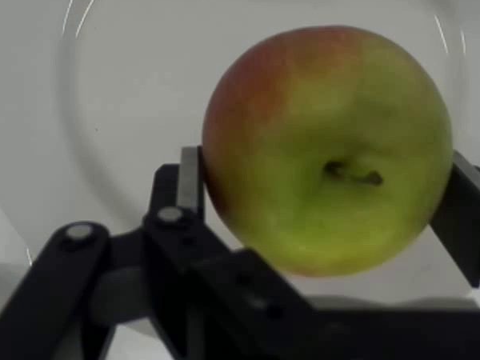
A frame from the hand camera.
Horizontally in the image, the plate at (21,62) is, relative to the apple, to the left.
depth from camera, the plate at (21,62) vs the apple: farther
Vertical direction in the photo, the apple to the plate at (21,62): up.
